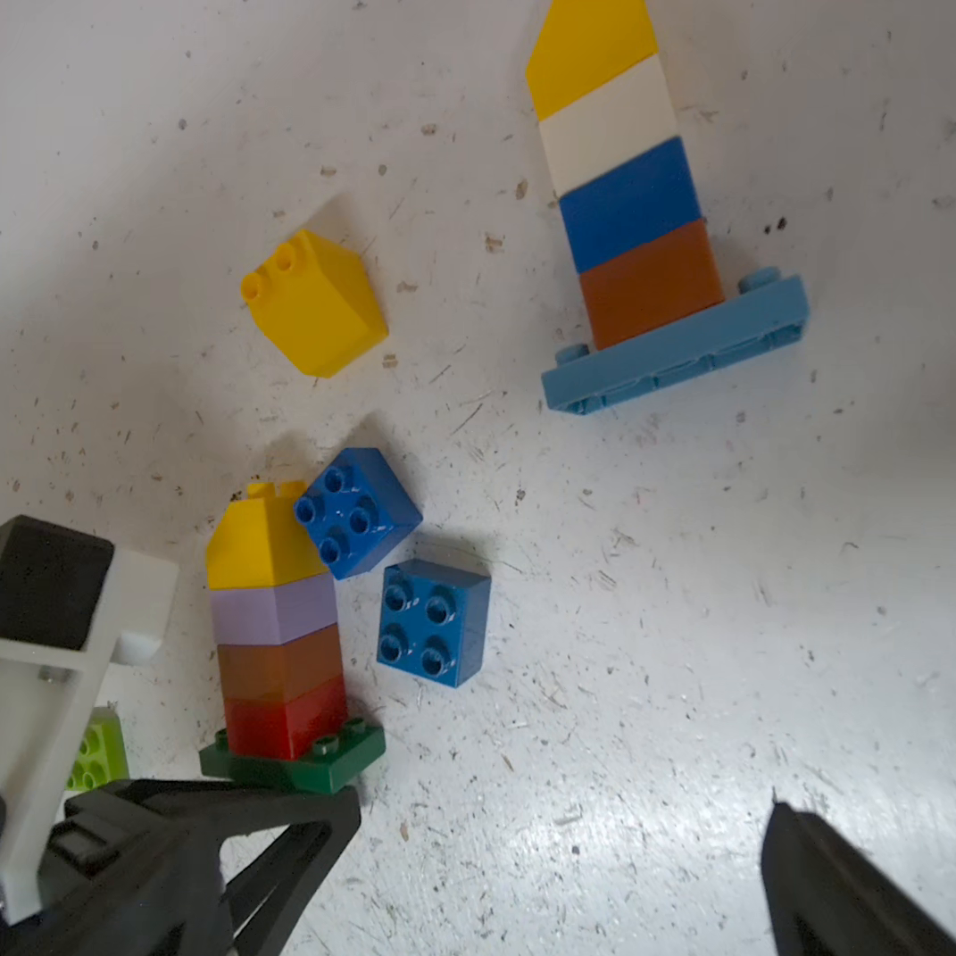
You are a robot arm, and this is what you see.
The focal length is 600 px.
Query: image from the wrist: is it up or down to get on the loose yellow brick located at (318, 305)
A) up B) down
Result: A
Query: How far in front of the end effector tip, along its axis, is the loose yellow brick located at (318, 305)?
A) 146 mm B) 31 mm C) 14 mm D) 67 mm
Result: A
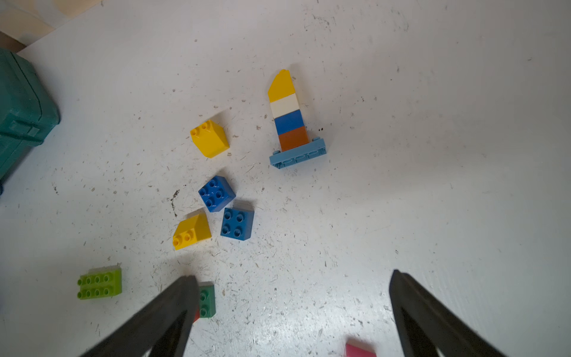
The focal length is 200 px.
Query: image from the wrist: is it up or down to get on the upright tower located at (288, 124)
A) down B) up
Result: B
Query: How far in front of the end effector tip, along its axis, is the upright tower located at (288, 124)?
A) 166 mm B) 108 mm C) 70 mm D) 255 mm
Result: A
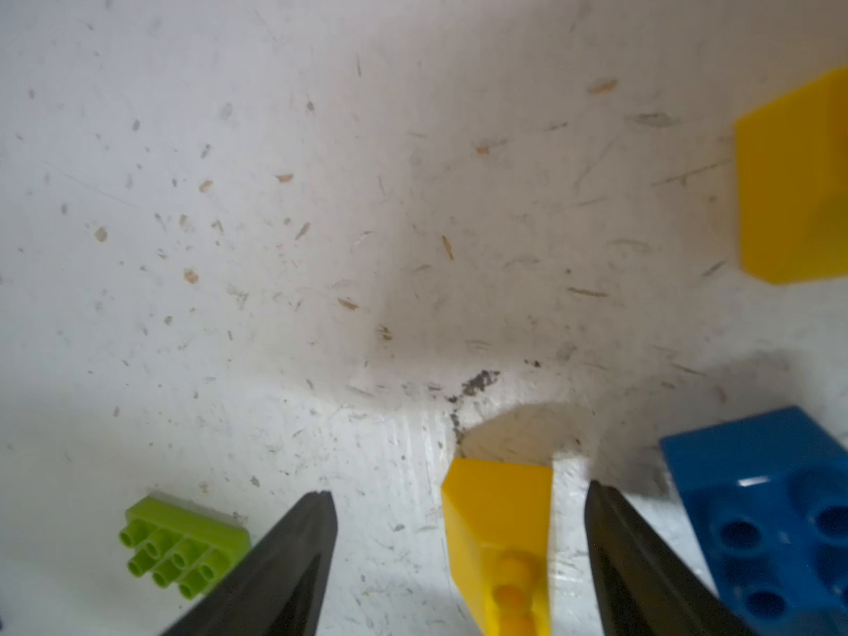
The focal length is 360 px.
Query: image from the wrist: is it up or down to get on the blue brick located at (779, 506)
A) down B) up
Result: B
